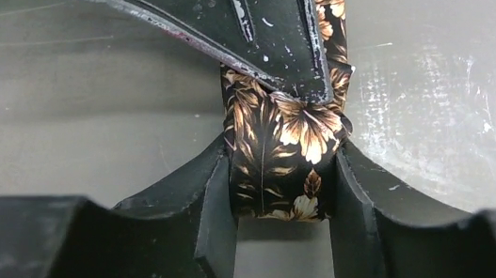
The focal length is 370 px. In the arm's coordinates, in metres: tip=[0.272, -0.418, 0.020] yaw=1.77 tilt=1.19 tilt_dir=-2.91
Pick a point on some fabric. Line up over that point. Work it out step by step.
Fabric: at (283, 139)
Spot straight below the gripper: (283, 135)
Offset right in the picture ≈ 0.003 m
Offset up in the picture ≈ -0.010 m
Picture right, in the arm's axes = (cos(yaw), sin(yaw)) = (cos(1.77), sin(1.77)) = (-0.198, 0.980)
Picture up, in the arm's axes = (-sin(yaw), cos(yaw)) = (-0.980, -0.198)
Move = offset right · picture right + offset up · picture up = 0.003 · (-0.198, 0.980) + (-0.010) · (-0.980, -0.198) = (0.009, 0.005) m
New position = tip + move = (0.272, -0.418) + (0.009, 0.005) = (0.281, -0.413) m
Distance to move = √(0.009² + 0.005²) = 0.010 m
Already lined up (within 0.02 m)? 0.010 < 0.02, so yes
